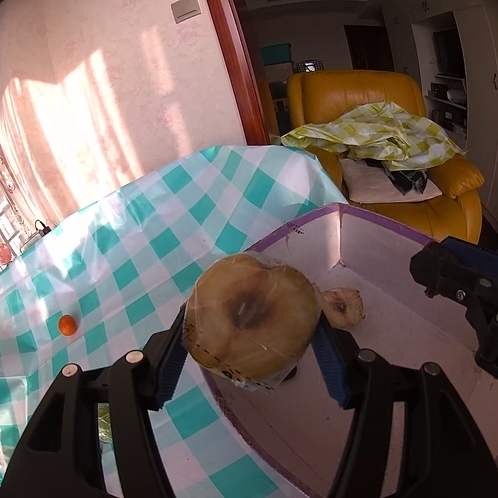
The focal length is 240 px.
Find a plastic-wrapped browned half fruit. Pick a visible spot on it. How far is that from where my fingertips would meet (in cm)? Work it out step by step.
Where the fingertips would meet: pixel (251, 313), depth ≈ 13.1 cm
Plastic-wrapped browned half fruit: pixel (253, 318), depth ≈ 9.7 cm
Ahead = object depth - fingertip depth = 9.7 - 13.1 = -3.4 cm
Right of the fingertips ≈ 0.1 cm
Down from the fingertips ≈ -0.7 cm
Distance = √(ahead² + right² + down²) = √((-3.4)² + 0.1² + (-0.7)²) = 3.5 cm
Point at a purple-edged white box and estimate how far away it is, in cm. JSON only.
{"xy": [379, 226], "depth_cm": 25.8}
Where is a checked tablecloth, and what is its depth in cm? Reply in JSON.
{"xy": [161, 245], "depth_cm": 48.2}
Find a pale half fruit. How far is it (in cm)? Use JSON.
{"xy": [343, 312], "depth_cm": 26.6}
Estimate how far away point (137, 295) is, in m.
0.416
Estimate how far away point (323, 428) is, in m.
0.191
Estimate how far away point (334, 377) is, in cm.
7.5
